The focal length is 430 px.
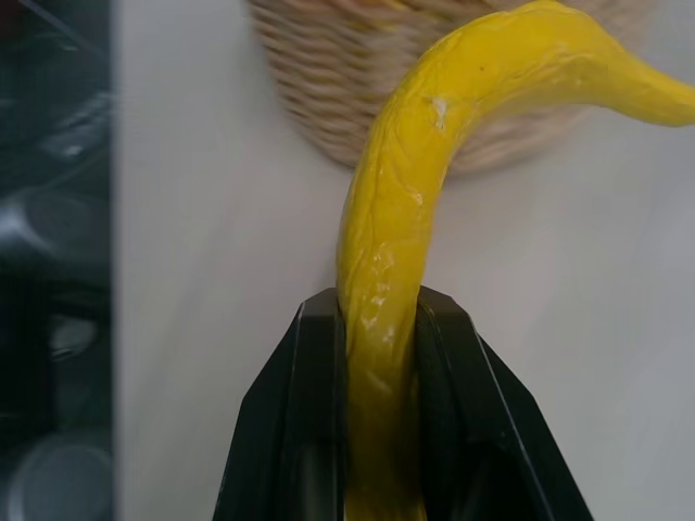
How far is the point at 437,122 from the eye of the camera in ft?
0.262

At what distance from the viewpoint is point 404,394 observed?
7.2 centimetres

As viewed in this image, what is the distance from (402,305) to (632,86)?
0.087 metres

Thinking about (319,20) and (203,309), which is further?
(203,309)

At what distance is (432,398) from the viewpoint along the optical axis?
0.065 meters

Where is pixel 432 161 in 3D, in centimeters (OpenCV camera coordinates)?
(1.7, -1.8, 7.9)

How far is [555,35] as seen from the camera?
90 mm

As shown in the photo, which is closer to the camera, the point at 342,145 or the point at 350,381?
the point at 350,381

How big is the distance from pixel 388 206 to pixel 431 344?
0.025m

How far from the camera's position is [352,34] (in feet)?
0.475

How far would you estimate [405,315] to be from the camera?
2.89 inches

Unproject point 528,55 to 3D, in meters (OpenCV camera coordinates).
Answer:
(0.039, -0.042, 0.088)

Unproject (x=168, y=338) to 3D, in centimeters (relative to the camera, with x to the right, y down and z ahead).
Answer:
(-8.2, 3.8, 20.2)

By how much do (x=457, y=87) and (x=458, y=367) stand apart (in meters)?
0.053

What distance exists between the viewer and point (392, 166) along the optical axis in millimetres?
77

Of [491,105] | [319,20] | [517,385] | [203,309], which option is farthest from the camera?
[203,309]

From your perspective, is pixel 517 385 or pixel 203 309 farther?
pixel 203 309

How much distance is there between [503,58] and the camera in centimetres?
8.6

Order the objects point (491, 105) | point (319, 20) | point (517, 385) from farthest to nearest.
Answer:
point (319, 20), point (491, 105), point (517, 385)

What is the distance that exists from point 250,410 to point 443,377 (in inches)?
1.13

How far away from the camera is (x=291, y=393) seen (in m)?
0.061

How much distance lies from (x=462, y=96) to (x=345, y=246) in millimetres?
37

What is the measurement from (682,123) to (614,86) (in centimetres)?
3.2
